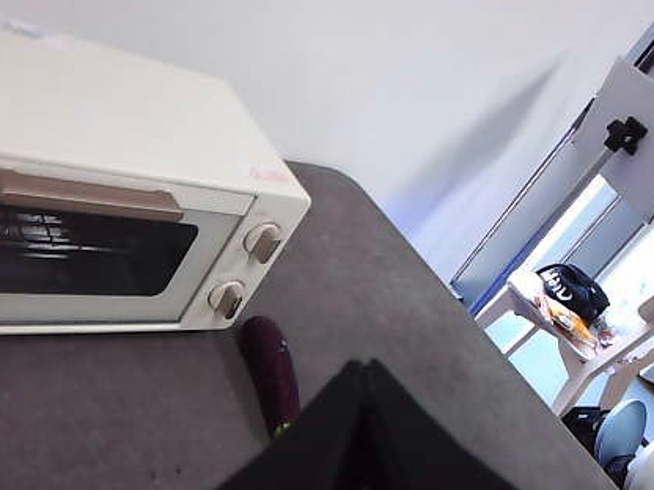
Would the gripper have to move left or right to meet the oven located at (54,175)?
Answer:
left
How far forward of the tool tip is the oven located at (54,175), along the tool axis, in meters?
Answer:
0.366
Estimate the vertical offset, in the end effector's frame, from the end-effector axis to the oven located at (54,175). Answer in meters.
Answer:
down 0.058
